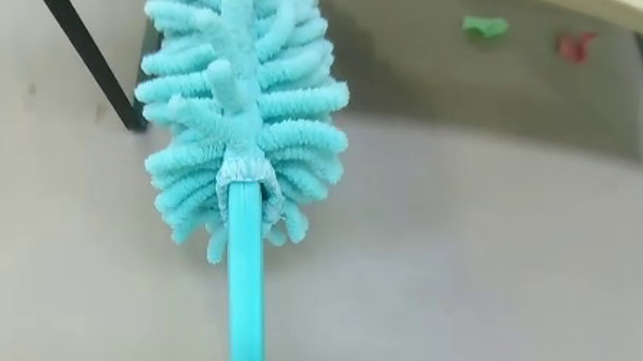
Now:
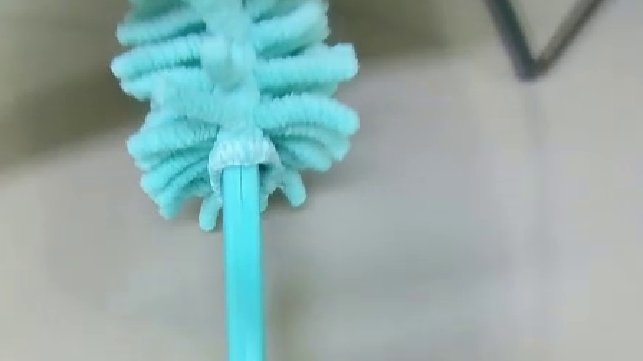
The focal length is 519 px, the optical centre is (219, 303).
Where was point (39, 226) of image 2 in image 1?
[394, 165]
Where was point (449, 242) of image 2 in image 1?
[631, 273]
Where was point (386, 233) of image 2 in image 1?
[603, 255]
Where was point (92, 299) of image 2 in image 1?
[426, 231]
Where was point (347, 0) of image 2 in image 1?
[601, 113]
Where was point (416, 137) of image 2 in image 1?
[624, 207]
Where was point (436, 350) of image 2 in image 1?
[615, 333]
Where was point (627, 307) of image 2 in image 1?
out of view
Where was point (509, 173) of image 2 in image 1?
out of view
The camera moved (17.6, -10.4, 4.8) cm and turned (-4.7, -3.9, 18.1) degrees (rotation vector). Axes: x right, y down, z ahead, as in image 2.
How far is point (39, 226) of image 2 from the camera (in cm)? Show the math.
Same point in image 1: (394, 165)
Lens distortion: too large to triangulate
Depth ≈ 23.4 cm
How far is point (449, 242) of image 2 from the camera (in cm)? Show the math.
Same point in image 1: (631, 273)
Lens distortion: too large to triangulate
Depth ≈ 19.7 cm
